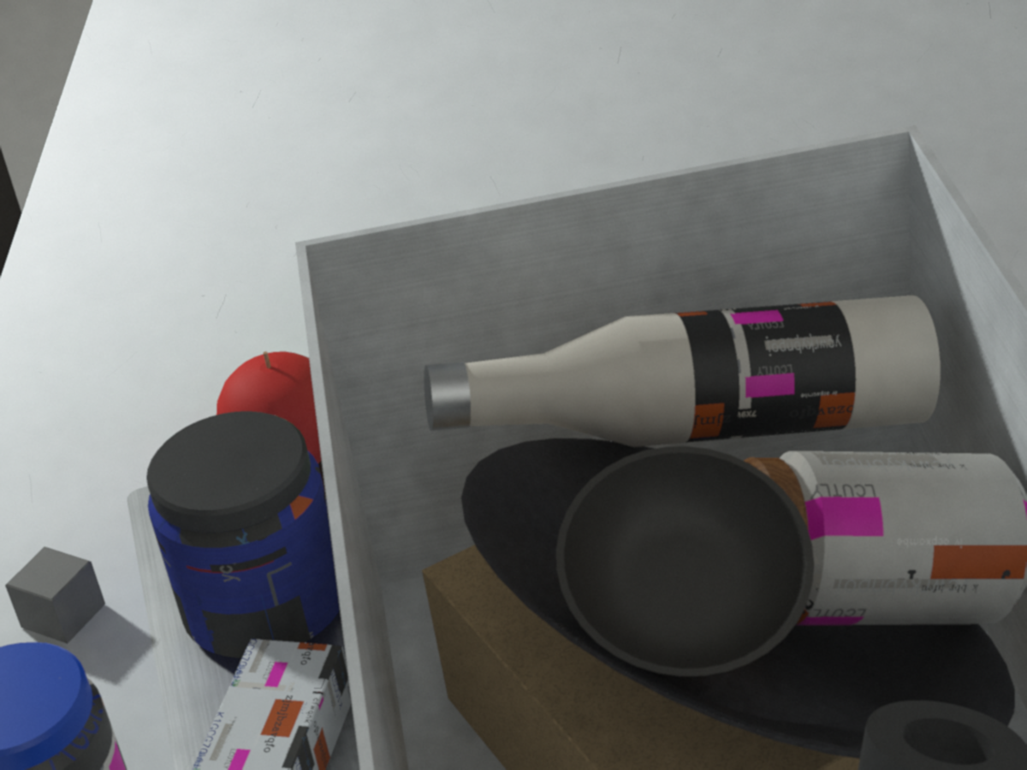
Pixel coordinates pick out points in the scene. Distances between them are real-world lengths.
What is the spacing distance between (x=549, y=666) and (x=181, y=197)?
65.3 cm

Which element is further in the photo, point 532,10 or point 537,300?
point 532,10

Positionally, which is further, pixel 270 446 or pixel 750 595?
pixel 270 446

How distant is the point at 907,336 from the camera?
0.899 meters

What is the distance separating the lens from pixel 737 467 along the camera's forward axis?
0.799 m

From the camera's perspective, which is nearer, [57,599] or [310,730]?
[310,730]

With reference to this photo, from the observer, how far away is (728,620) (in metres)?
0.787

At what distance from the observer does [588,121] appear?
142.8cm

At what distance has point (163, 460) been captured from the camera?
1.002m

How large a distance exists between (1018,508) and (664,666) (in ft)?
0.571

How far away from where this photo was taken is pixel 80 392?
1.237 m

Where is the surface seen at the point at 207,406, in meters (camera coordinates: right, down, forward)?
(-0.187, 0.013, 1.208)

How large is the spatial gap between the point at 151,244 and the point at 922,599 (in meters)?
0.716

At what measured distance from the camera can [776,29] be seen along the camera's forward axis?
150.3 centimetres

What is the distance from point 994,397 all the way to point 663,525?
0.178 m

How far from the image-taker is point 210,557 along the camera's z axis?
978 mm

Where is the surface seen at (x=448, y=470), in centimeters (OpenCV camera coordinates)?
(-3.3, 4.4, 101.7)

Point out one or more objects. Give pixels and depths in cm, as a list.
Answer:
- bottle (710, 375): 88.3 cm
